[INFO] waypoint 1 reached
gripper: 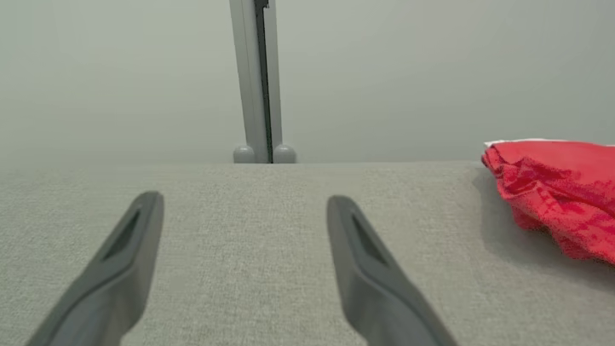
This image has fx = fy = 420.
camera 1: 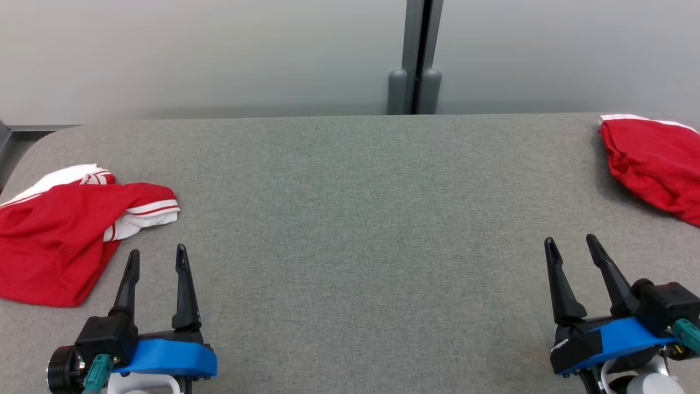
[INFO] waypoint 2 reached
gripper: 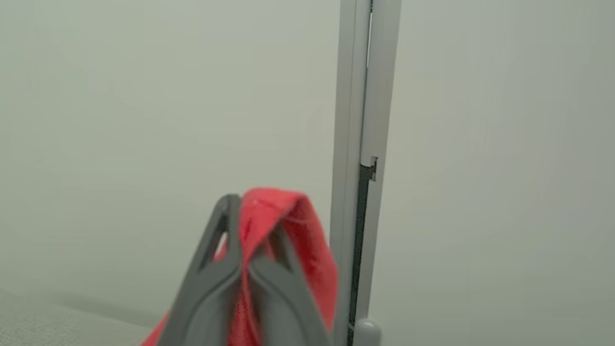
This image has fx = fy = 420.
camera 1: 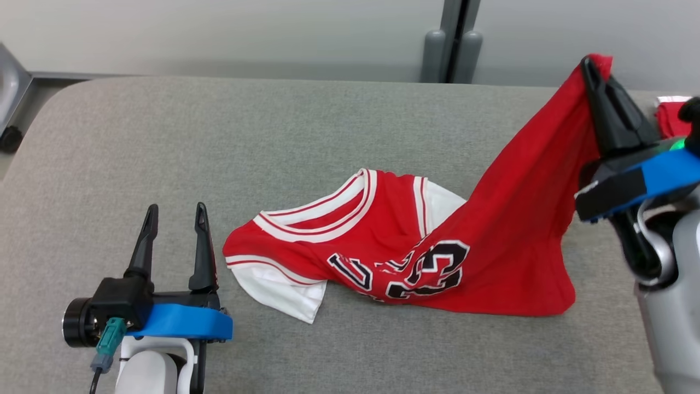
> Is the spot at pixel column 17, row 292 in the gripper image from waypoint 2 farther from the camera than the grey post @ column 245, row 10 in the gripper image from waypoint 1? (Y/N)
Y
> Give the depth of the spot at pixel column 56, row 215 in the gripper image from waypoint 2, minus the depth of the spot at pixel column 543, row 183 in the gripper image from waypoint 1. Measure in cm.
47.1cm
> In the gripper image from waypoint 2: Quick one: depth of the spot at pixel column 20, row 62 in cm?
65.2cm
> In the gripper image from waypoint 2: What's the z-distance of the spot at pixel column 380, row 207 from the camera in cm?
57.5cm
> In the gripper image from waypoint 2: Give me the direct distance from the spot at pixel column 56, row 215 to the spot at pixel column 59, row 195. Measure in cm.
4.9cm
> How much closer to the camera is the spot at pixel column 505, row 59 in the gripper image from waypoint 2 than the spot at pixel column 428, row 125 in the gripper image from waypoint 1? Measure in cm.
19.8cm
